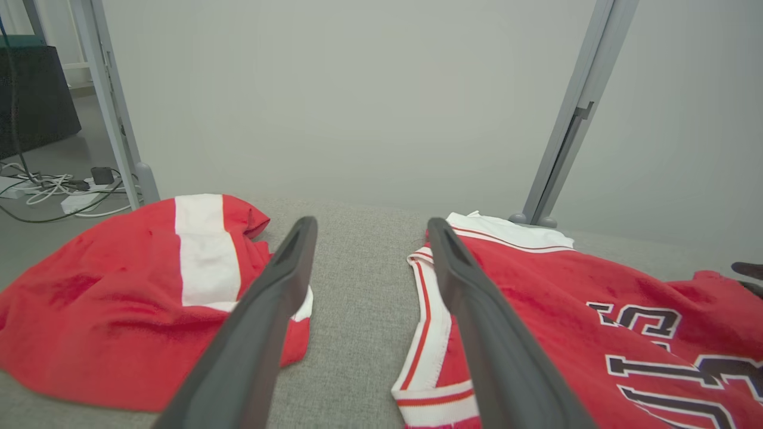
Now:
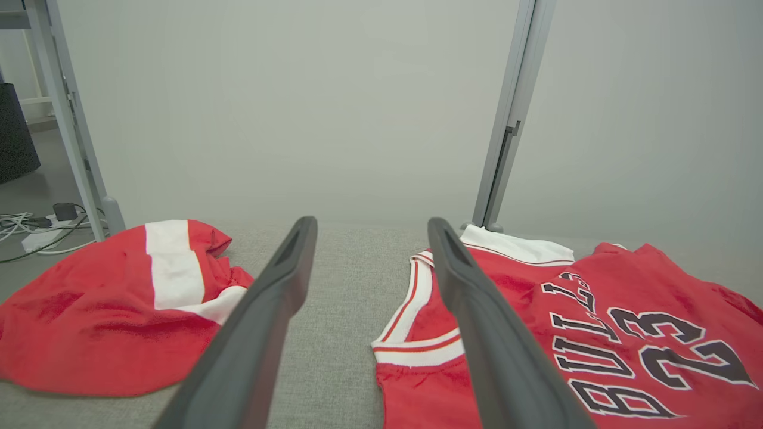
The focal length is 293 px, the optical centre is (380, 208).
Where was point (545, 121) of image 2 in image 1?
[622, 104]
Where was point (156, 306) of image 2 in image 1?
[184, 301]
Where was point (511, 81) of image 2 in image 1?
[588, 53]
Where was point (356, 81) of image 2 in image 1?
[407, 47]
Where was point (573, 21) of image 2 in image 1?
out of view
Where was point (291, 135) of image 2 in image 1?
[330, 106]
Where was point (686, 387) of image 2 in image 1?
out of view
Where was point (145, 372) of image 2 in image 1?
[169, 383]
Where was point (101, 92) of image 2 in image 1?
[136, 52]
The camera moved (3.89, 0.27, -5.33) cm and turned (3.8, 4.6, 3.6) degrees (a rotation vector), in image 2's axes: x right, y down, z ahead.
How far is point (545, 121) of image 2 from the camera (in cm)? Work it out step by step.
In image 1: (622, 104)
Lens distortion: too large to triangulate
Estimated depth ~ 64.9 cm
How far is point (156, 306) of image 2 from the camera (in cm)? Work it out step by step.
In image 1: (184, 301)
Lens distortion: small
Without the rotation = (184, 301) rotated by (-3.8, -4.6, -3.6) degrees = (150, 343)
Shift in y = 343 - 306 = 37 px
Pixels from centre = 343 - 208 = 135 px
Depth = (focal length * move down - pixels from centre * move ahead) / shift = (293 * 0.27 - 135 * (-5.33)) / 37 = (79.11 - (-719.55)) / 37 = 798.66 / 37 = 21.6 cm
